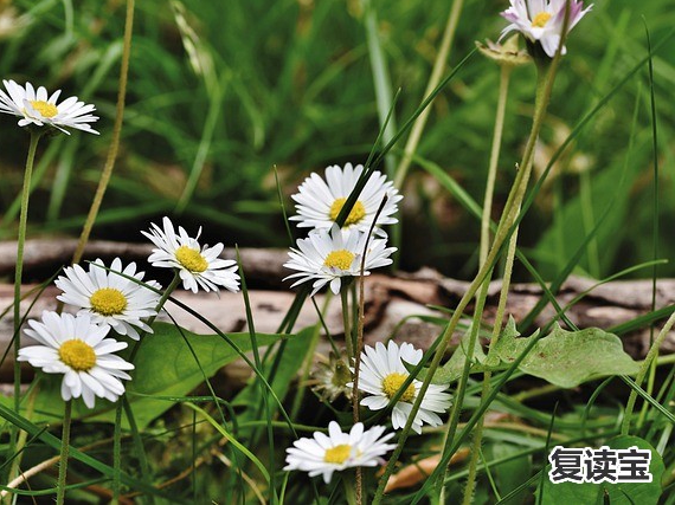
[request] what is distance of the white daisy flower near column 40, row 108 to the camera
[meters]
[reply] 0.277m
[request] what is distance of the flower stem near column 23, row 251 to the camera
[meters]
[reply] 0.291m
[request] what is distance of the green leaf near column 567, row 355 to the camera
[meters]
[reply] 0.273m
